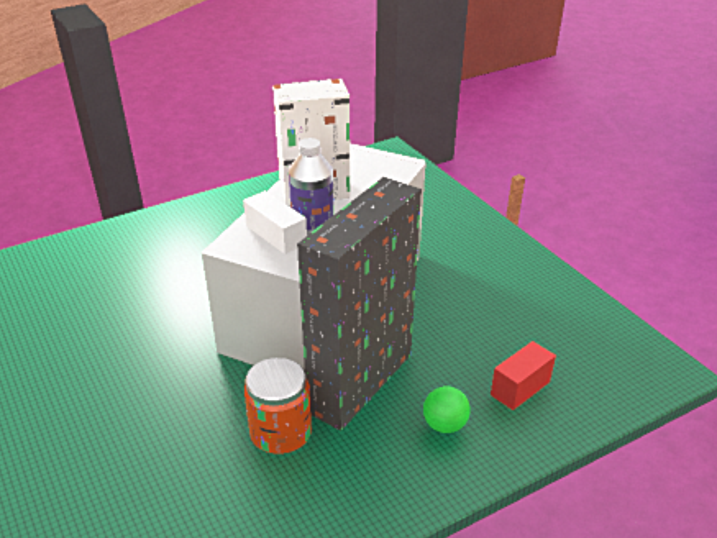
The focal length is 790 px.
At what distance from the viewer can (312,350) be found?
1066mm

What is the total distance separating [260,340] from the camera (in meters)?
1.20

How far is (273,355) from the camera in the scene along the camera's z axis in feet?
3.95

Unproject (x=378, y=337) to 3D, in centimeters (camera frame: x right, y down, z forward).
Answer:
(2.8, 9.8, 112.3)

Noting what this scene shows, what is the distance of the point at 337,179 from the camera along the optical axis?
4.081 feet

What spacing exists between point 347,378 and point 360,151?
47.1 centimetres

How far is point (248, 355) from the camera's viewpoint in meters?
1.23

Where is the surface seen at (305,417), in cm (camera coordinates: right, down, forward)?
(-7.3, 20.6, 107.4)

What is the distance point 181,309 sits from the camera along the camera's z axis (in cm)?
135.1

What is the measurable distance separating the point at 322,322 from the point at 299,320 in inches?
4.64

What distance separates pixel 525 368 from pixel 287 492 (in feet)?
1.29

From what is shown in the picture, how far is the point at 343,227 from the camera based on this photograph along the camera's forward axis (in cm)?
100.1

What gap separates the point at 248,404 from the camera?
1.05 meters

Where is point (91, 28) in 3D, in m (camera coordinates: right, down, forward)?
(-0.878, -0.783, 2.650)

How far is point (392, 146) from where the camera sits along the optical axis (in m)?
1.82
